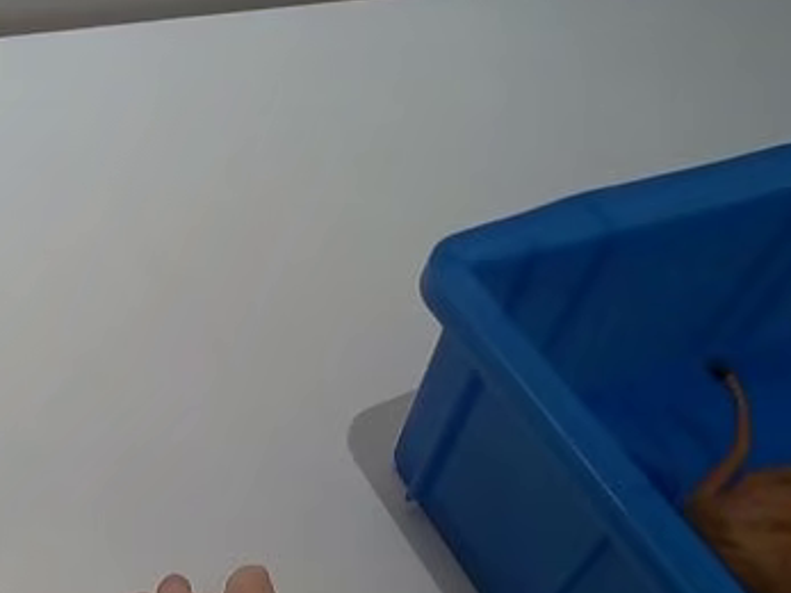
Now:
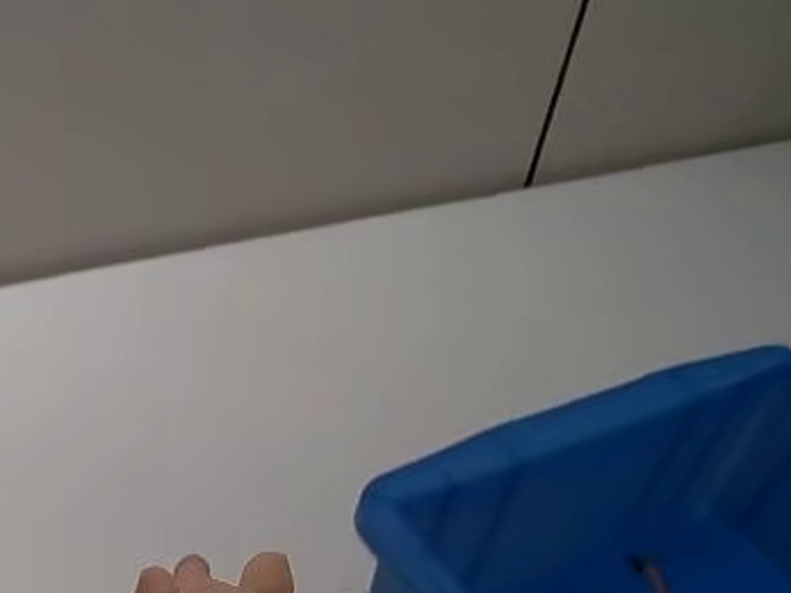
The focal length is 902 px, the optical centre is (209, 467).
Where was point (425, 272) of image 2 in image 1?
[485, 58]
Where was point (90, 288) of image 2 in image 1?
[106, 50]
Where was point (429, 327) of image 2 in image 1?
[488, 117]
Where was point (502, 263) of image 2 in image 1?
[572, 55]
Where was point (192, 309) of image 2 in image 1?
[222, 80]
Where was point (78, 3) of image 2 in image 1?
out of view
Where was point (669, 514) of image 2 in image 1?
[750, 328]
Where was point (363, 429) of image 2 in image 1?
[410, 222]
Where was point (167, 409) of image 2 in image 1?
[191, 186]
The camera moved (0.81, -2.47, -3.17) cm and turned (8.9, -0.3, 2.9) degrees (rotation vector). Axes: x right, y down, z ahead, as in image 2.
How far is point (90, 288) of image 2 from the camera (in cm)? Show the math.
Match in image 1: (106, 50)
Lens distortion: small
With the camera's turn undone = (106, 50) rotated by (-8.9, 0.3, -2.9) degrees = (100, 215)
Parallax in y = 215 - 288 = -73 px
Pixels from centre = 215 - 467 = -252 px
Depth = (focal length × move down - pixels from centre × move ahead) / parallax = (902 × (-2.47) - (-252) × (-3.17)) / (-73) = (-2227.94 - 798.84) / (-73) = -3026.78 / (-73) = 41.5 cm
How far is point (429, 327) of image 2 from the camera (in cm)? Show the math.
Match in image 1: (488, 117)
Lens distortion: small
With the camera's turn undone = (488, 117) rotated by (-8.9, 0.3, -2.9) degrees = (466, 257)
Parallax in y = 257 - 327 = -70 px
Pixels from centre = 257 - 467 = -210 px
Depth = (focal length × move down - pixels from centre × move ahead) / parallax = (902 × (-2.47) - (-210) × (-3.17)) / (-70) = (-2227.94 - 665.7) / (-70) = -2893.64 / (-70) = 41.3 cm
